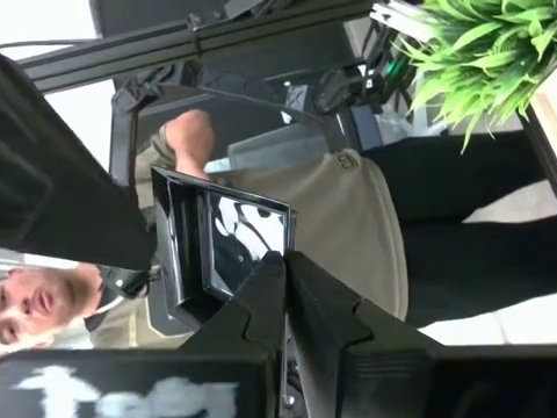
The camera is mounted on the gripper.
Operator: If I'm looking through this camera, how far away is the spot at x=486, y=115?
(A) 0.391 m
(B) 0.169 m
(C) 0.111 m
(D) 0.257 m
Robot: D
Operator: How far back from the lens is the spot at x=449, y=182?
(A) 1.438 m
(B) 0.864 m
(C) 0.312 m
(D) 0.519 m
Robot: B
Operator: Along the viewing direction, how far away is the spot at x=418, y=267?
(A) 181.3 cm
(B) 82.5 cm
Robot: B
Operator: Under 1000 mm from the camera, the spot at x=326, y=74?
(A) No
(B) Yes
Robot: B
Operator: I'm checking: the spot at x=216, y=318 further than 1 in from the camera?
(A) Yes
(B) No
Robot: A
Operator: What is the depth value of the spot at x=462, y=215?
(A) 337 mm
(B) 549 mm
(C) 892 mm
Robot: C
